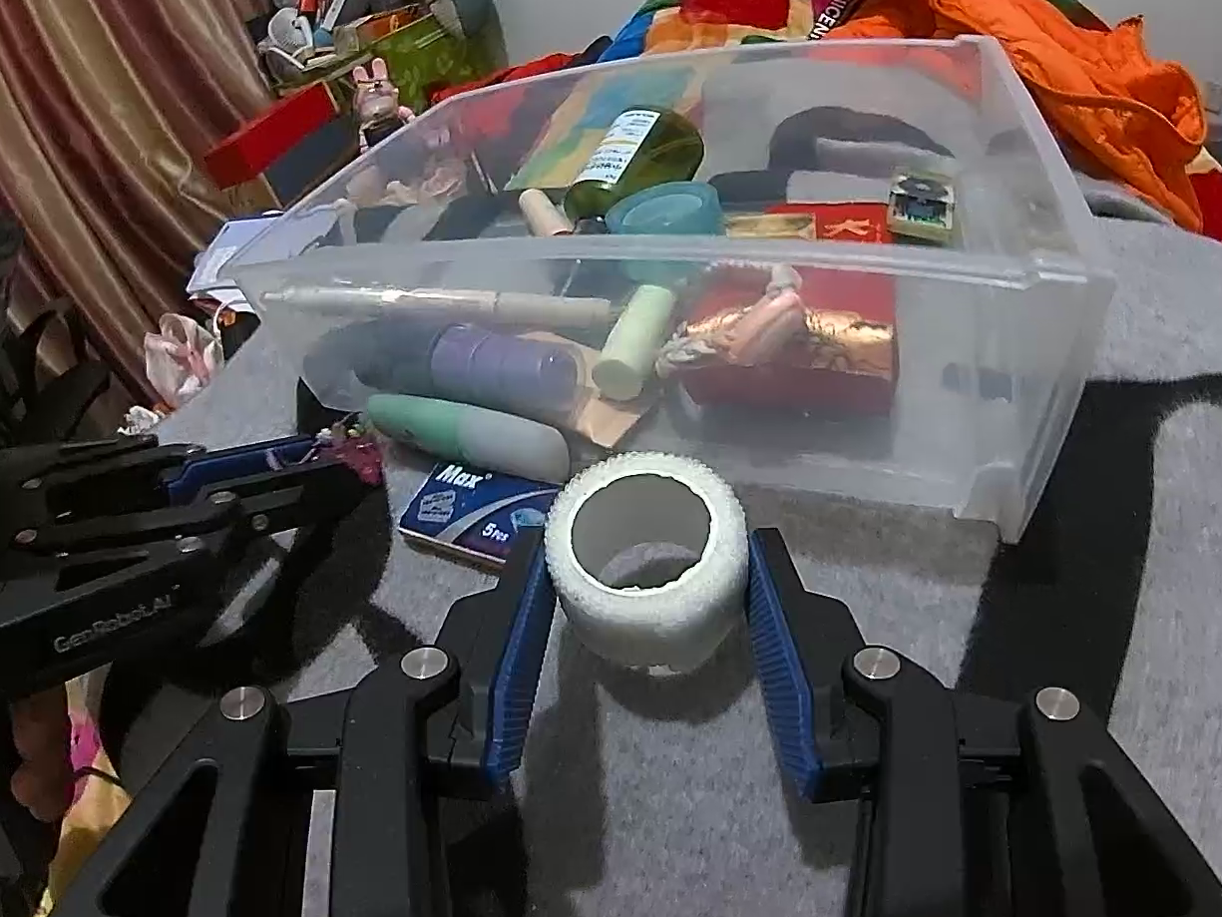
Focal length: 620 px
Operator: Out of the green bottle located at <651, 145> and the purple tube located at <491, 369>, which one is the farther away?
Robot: The green bottle
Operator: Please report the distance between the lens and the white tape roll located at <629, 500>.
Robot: Roughly 124 millimetres
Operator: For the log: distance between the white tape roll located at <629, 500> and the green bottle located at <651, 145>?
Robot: Roughly 157 millimetres
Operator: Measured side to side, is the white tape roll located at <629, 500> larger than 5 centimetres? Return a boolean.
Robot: False
